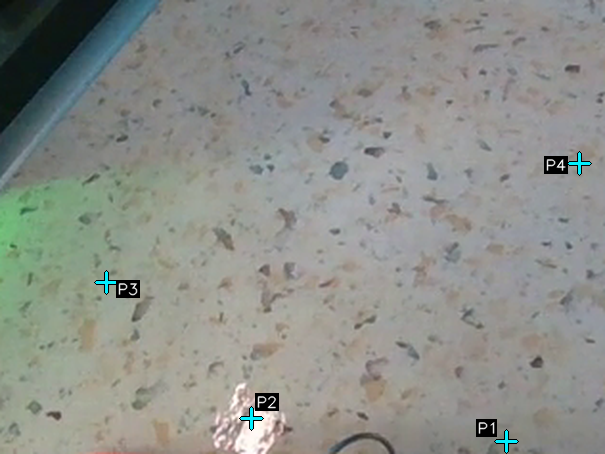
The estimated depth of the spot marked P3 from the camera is 13 cm.
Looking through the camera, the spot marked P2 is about 11 cm away.
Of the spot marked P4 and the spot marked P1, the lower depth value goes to the spot marked P1.
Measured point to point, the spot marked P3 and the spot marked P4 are 8 cm apart.
